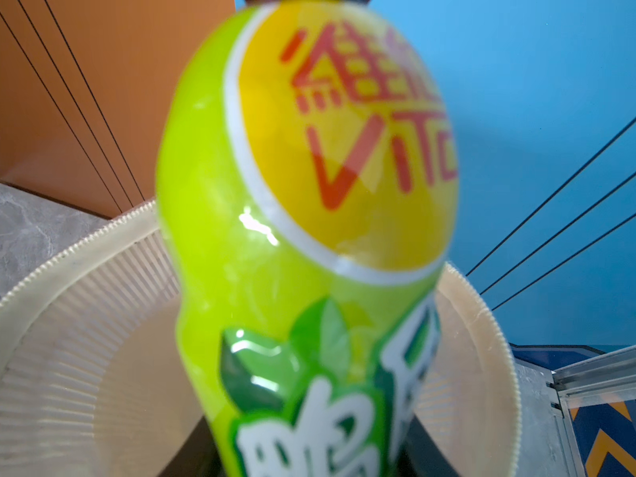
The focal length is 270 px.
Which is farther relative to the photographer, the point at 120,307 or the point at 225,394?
the point at 120,307

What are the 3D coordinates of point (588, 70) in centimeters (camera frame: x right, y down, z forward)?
(19.0, -11.1, 19.0)

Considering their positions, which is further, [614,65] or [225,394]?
[614,65]

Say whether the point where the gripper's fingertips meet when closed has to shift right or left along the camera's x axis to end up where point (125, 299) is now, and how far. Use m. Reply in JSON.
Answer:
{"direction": "left", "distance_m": 0.143}

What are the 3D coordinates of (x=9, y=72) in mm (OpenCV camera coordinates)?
(-397, -200, 326)

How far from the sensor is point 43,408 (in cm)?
15.0

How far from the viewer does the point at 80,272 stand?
16.3 cm

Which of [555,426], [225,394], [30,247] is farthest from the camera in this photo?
[30,247]

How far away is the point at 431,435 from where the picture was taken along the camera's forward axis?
0.190 metres

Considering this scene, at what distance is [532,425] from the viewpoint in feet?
1.385

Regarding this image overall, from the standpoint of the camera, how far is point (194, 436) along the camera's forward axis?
0.066 meters

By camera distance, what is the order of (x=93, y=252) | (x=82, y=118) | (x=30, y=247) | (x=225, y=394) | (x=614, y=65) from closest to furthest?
(x=225, y=394) → (x=93, y=252) → (x=614, y=65) → (x=82, y=118) → (x=30, y=247)

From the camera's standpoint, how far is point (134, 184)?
429 millimetres

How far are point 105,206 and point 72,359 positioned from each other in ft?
1.437

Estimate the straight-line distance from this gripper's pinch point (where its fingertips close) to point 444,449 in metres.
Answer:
0.134

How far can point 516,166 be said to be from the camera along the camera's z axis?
252 mm

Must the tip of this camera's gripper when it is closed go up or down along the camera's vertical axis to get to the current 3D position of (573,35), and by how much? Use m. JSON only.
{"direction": "up", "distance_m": 0.175}

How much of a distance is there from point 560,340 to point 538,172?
325mm

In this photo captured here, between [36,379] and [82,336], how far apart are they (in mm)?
31

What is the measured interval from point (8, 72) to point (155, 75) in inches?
9.12

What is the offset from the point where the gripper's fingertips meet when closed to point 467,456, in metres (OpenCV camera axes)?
(0.086, 0.064, 0.057)

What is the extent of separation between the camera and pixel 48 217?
0.501 meters

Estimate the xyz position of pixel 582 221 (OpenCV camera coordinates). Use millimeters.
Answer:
(266, -17, 276)

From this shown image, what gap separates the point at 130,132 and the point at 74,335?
0.908ft

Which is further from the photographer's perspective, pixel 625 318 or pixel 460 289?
pixel 625 318

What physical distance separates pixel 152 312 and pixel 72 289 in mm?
74

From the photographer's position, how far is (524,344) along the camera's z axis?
18.45 inches
